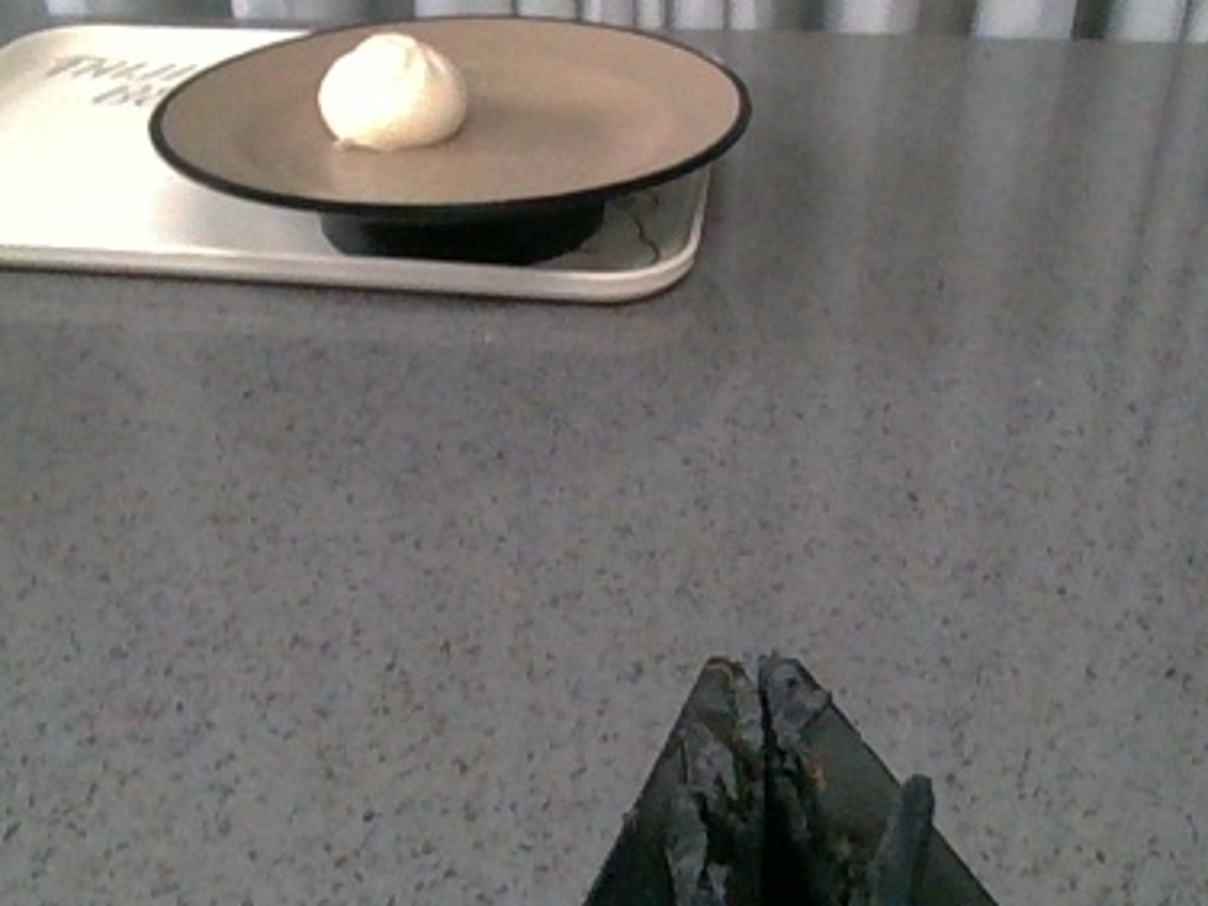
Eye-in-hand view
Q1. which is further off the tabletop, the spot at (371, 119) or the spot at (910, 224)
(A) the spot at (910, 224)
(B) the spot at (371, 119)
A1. B

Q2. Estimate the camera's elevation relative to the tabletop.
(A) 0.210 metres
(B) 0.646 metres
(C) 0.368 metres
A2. A

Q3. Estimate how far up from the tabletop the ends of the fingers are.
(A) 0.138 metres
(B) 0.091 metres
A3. A

